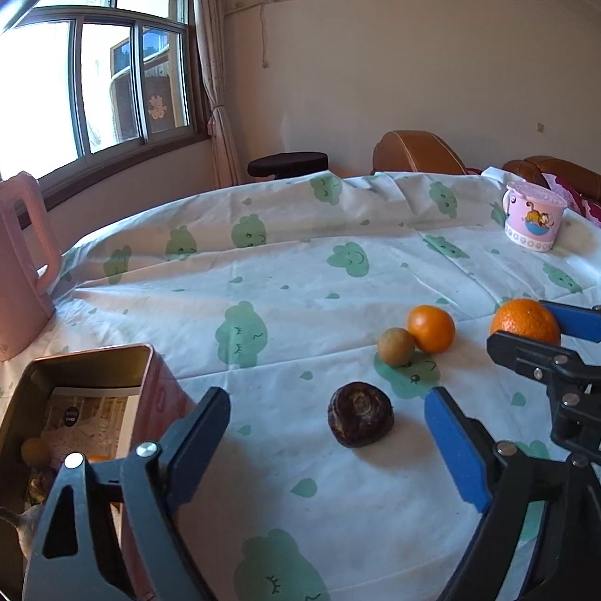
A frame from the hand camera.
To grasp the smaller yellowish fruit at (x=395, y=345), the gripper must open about 2.6 cm.
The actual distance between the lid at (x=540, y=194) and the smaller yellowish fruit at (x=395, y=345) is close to 35.4 cm.
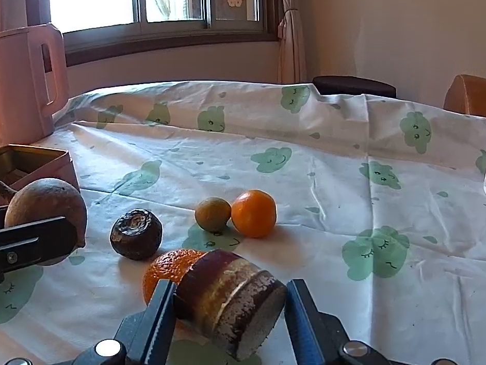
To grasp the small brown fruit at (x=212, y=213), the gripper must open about 2.7 cm.
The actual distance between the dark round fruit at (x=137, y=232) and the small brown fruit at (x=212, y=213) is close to 5.7 cm.
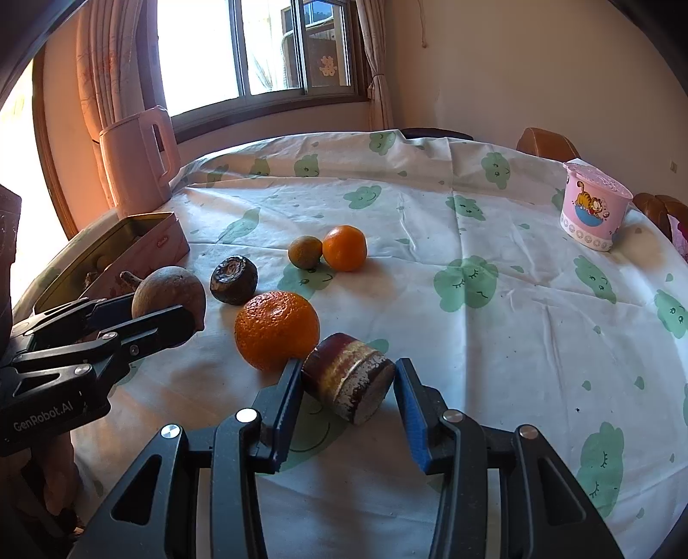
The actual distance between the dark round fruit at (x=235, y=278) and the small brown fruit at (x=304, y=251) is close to 5.6 cm.
